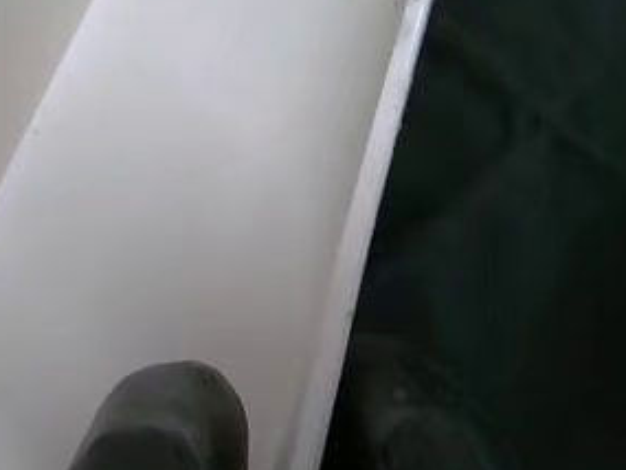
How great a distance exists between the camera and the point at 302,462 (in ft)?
0.25

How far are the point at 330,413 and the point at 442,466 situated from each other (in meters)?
0.01

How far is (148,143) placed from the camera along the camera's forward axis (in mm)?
159

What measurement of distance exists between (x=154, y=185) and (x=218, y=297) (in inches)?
1.14

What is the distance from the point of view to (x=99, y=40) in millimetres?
174

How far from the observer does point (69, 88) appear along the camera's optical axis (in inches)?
6.62

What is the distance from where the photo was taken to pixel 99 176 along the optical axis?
15.7 cm

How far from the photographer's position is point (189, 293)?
0.14 meters

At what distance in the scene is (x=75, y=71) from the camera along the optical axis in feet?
0.56

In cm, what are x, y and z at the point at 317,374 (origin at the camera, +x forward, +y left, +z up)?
(8.2, 0.0, -1.3)

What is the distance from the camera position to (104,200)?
154 millimetres

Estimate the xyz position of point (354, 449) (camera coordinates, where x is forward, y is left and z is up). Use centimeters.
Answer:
(7.3, -0.3, -1.8)

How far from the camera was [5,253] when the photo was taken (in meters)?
0.15

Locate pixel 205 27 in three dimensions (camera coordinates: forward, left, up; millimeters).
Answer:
(171, 21, 39)
